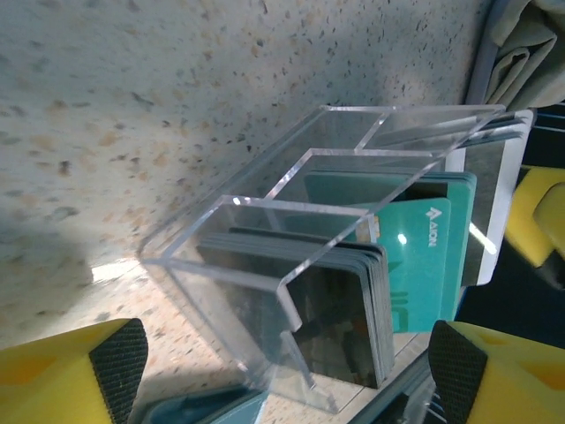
### The gripper must shift which way to line up with the beige cloth at x=528, y=72, left or right?
Right

### In the image seen by the wrist camera, must the arm shift upward or downward to aim at the beige cloth at x=528, y=72?
Up

### fingertips to the beige cloth at x=528, y=72, forward component along the gripper's pointing direction only? Roughly is fine. Say it as you would aloud.
Seven inches

